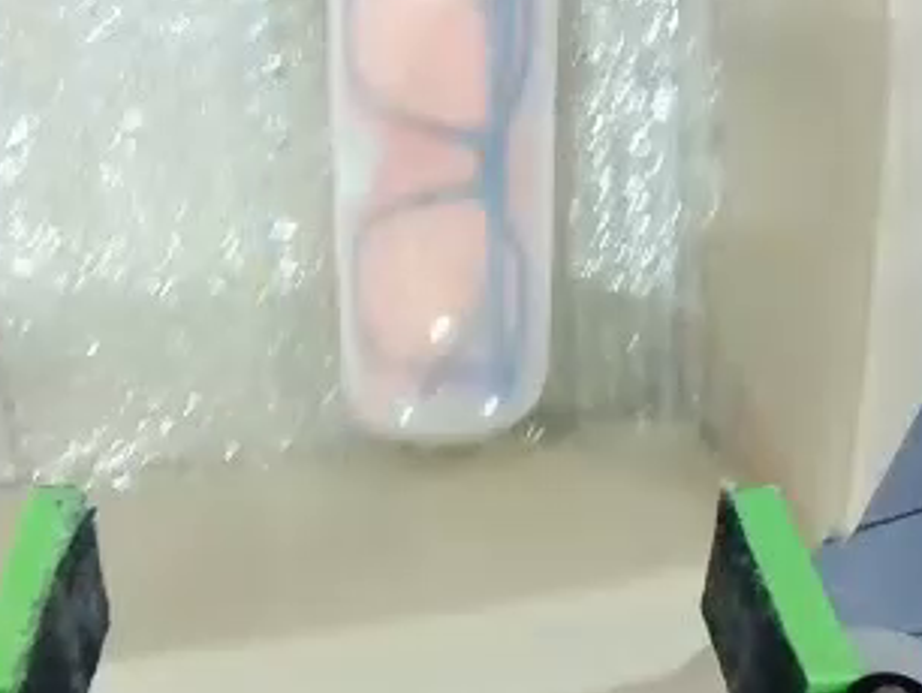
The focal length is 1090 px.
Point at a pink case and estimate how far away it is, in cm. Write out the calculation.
Position in the image: (447, 203)
Edge pixels: (332, 158), (555, 158)
Size in pixels = 555 - 332 = 223 px
Physical size ~ 5.9 cm
Depth = focal length * physical size / size in pixels = 1090 * 5.9 / 223 = 28.8 cm
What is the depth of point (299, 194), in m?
0.298
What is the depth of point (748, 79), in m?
0.287
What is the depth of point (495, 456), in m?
0.318
